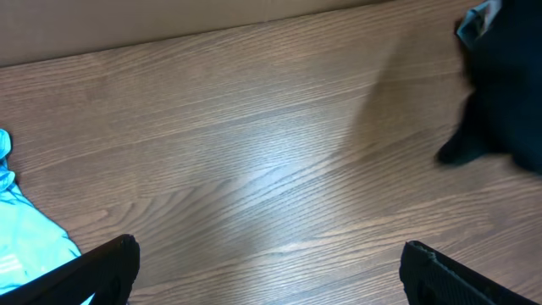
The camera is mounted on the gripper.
What's the along-axis gap between the gripper tips and the fabric seen at [38, 248] in inches? Number only. Answer: 8.3
